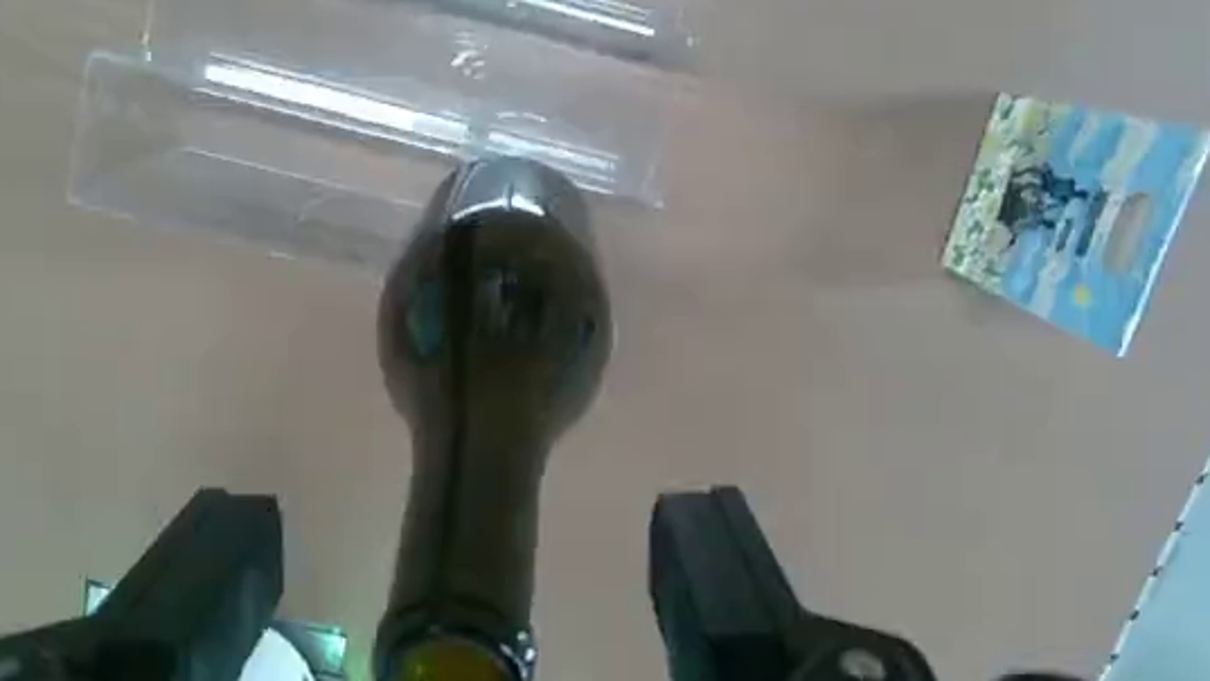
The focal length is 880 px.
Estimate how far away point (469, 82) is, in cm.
56.1
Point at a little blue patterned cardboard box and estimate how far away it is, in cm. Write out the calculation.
Location: (1078, 190)
Edge pixels: (1027, 308), (1108, 112)
Span in the image = sqrt((1108 - 1027)^2 + (308 - 112)^2) = 212 px
Actual span: about 11.7 cm
Depth = focal length * actual span / span in the image = 880 * 11.7 / 212 = 48.6 cm
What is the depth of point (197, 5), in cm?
54.9
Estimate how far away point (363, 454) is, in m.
0.625
